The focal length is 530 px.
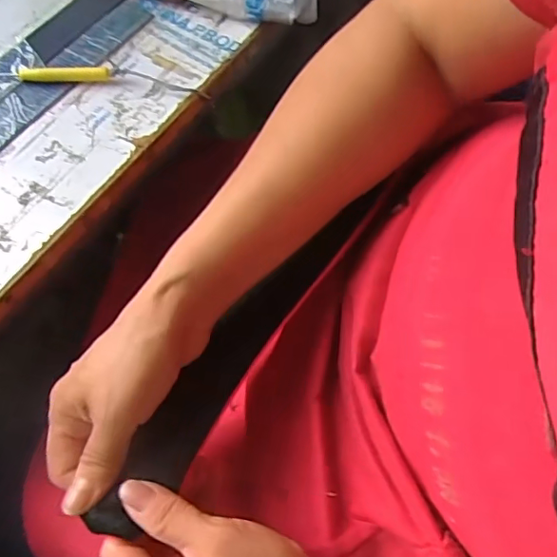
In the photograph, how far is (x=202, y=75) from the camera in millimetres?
460

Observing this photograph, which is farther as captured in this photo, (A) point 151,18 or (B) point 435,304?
(A) point 151,18

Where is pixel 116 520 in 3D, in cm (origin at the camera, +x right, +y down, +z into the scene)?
(-8.4, 12.5, 27.4)

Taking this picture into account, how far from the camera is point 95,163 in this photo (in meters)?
0.42

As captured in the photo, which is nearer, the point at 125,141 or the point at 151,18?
the point at 125,141

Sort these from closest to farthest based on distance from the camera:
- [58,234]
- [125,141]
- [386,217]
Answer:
[386,217], [58,234], [125,141]

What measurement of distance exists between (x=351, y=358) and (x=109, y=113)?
28.3 centimetres

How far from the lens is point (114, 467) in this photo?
0.28 metres

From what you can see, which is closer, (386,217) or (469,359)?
(469,359)

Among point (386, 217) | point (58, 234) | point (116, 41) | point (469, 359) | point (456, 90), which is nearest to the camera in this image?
point (469, 359)

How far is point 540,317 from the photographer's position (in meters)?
0.18

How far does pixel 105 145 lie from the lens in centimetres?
42.4

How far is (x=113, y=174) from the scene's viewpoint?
40.9cm

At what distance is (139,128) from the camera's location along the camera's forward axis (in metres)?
0.43

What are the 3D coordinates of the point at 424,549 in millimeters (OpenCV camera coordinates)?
(78, 144, 283)

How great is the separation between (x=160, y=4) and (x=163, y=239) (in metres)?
0.43

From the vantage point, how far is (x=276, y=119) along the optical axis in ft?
1.04

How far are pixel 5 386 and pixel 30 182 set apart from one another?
52.7 cm

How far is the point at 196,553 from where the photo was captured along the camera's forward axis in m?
0.26

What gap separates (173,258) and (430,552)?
209mm

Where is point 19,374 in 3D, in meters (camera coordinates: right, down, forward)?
(-0.402, 0.148, 0.825)

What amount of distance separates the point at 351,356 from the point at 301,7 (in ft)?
1.07

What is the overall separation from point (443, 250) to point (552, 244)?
0.10 meters
